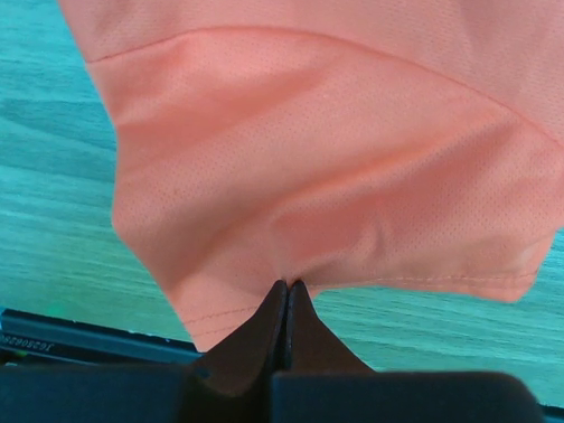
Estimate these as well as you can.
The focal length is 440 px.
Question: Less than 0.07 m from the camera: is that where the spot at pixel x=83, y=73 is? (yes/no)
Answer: No.

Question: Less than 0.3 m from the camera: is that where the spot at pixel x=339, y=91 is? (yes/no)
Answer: Yes.

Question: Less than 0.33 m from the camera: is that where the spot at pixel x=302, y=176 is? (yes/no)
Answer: Yes.

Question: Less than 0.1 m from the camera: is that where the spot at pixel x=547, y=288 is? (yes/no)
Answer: No.

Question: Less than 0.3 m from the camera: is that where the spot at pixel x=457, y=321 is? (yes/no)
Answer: Yes.

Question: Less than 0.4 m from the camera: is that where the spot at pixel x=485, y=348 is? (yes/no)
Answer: Yes.

